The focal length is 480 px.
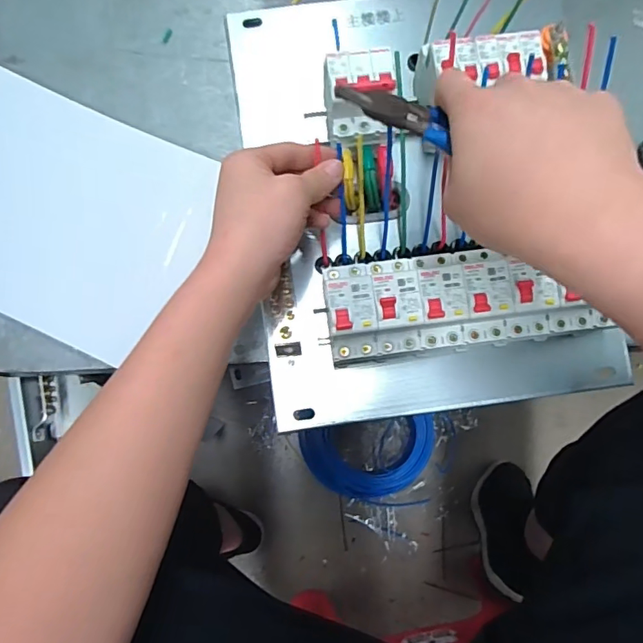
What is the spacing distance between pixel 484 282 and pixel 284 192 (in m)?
0.167

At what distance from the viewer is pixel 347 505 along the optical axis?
2.716ft

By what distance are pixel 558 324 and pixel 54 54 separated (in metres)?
0.543

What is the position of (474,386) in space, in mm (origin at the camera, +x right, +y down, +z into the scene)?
(144, 63, 448)

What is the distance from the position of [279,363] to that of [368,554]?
54.6cm

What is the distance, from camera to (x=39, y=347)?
442 millimetres

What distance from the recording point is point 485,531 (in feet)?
2.481

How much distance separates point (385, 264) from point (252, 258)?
0.414 ft

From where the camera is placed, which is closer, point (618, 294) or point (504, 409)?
point (618, 294)

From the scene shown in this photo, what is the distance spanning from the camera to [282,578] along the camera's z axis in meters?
0.803

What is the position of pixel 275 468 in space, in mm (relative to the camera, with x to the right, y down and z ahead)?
(-83, 266, 845)

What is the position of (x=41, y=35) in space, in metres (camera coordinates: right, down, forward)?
(-0.277, -0.279, 0.516)

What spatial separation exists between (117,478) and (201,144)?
13.72 inches

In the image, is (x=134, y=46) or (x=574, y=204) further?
(x=134, y=46)

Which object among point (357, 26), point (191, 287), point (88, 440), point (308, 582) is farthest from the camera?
point (308, 582)

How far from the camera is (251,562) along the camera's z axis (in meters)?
0.808

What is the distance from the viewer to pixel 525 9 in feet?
1.648

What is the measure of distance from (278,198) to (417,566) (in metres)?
0.727

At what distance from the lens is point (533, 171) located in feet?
0.808

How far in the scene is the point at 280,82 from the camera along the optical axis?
501 millimetres

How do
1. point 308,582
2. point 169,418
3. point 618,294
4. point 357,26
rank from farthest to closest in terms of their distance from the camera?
point 308,582
point 357,26
point 169,418
point 618,294

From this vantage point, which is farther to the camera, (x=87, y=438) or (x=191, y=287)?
(x=191, y=287)

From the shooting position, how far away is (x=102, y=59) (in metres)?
0.509
